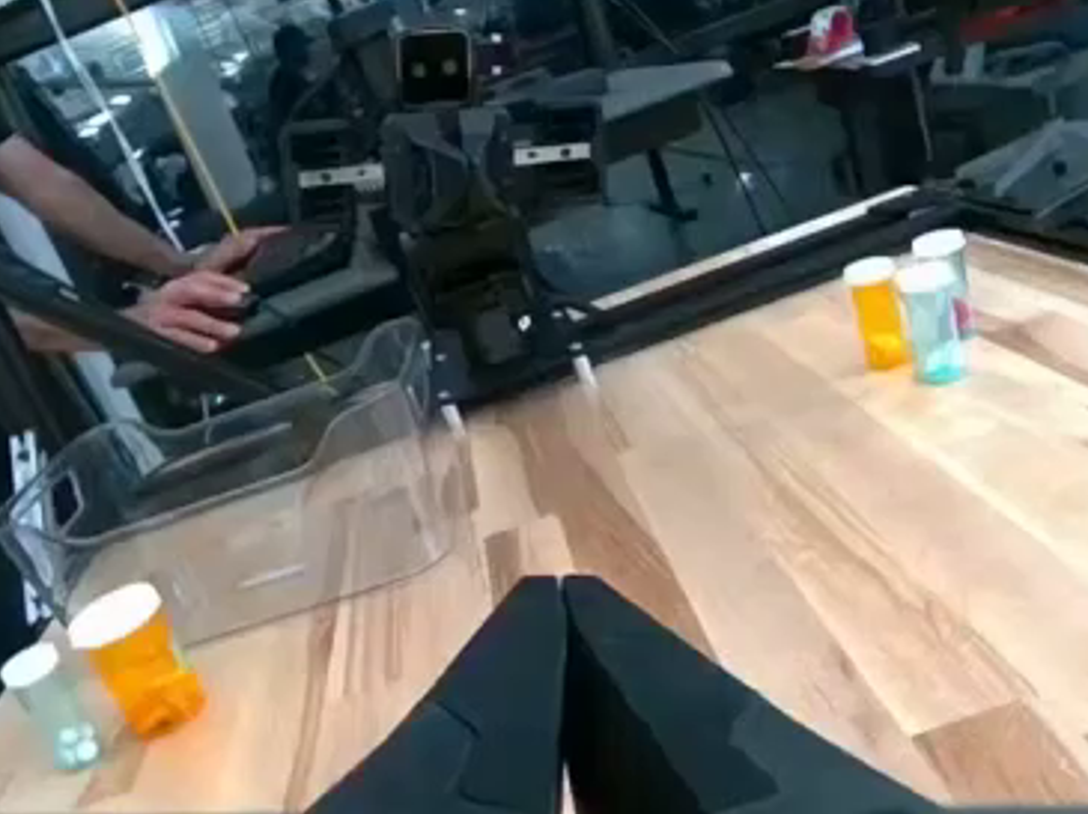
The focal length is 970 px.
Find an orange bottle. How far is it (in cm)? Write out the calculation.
Position in the image: (123, 627)
Edges: (105, 598), (170, 729)
Size in pixels = √((170 − 105)² + (729 − 598)²) = 146 px
Physical size ≈ 7.3 cm
Depth = focal length × physical size / size in pixels = 970 × 7.3 / 146 = 48.5 cm
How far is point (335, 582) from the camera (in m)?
0.55
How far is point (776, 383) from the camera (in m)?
0.61
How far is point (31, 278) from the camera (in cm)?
71.3
